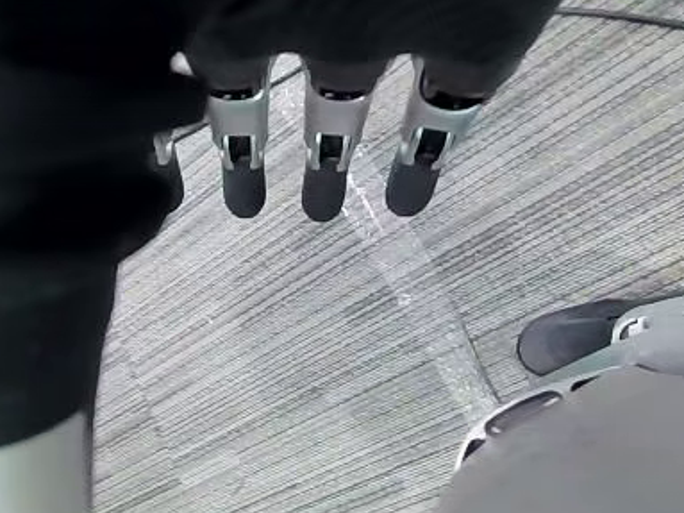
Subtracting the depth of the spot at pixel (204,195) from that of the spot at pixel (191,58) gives -55.7 cm.
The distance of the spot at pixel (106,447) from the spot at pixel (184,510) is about 14.5 cm.
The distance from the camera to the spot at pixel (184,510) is 65.6 cm.
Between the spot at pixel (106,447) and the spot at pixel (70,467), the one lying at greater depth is the spot at pixel (106,447).
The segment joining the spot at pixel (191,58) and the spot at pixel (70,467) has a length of 7.5 cm.
